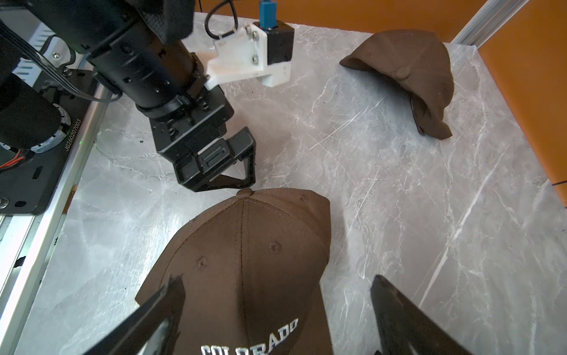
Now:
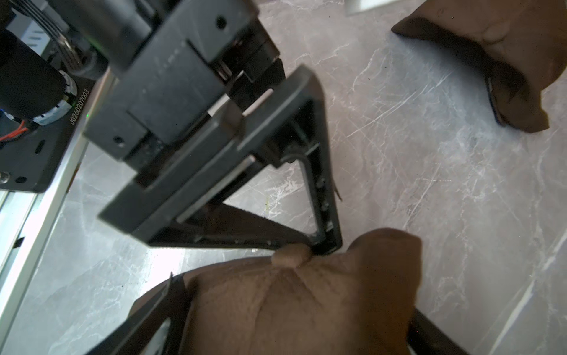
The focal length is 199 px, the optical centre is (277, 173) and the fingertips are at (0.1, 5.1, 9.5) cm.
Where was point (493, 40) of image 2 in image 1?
[402, 77]
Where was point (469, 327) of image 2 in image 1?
[405, 286]
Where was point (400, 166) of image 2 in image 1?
[351, 170]
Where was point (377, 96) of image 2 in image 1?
[331, 116]
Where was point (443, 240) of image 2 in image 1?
[384, 224]
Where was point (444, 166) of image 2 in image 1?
[383, 168]
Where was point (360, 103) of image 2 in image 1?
[318, 122]
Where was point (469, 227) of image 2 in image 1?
[403, 212]
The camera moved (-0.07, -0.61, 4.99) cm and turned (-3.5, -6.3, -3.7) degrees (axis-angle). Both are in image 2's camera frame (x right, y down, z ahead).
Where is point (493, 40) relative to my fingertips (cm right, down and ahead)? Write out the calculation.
Same point in image 1: (402, 77)
Lens distortion: small
Corrected for the turn = (402, 77) rotated by (3.5, 6.3, 3.7) degrees = (447, 63)
Parallax in x = 447 - 493 = -46 px
Pixels from centre = 447 - 277 = 170 px
Depth = (focal length * move right - pixels from centre * move ahead) / parallax = (199 * (-0.07) - 170 * 4.99) / (-46) = (-13.93 - 848.3) / (-46) = -862.23 / (-46) = 18.7 cm
Right of the camera ~ 20.4 cm
Down from the camera ~ -11.6 cm
Offset = (right, down, depth) - fingertips = (20.4, -11.6, 18.7) - (0.1, 5.1, 9.5) = (20.3, -16.7, 9.2) cm
If I closed now, would that point be between the fingertips? no
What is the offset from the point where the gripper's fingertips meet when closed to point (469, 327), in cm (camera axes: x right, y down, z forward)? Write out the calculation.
Same point in image 1: (405, 286)
Lens distortion: small
Corrected for the turn = (405, 286) rotated by (3.5, 6.3, 3.7) degrees = (425, 287)
Parallax in x = 425 - 469 = -44 px
Pixels from centre = 425 - 277 = 148 px
Depth = (focal length * move right - pixels from centre * move ahead) / parallax = (199 * (-0.07) - 148 * 4.99) / (-44) = (-13.93 - 738.52) / (-44) = -752.45 / (-44) = 17.1 cm
Right of the camera ~ 16.5 cm
Down from the camera ~ 12.3 cm
Offset = (right, down, depth) - fingertips = (16.5, 12.3, 17.1) - (0.1, 5.1, 9.5) = (16.4, 7.2, 7.6) cm
If I closed now, would that point be between the fingertips? no
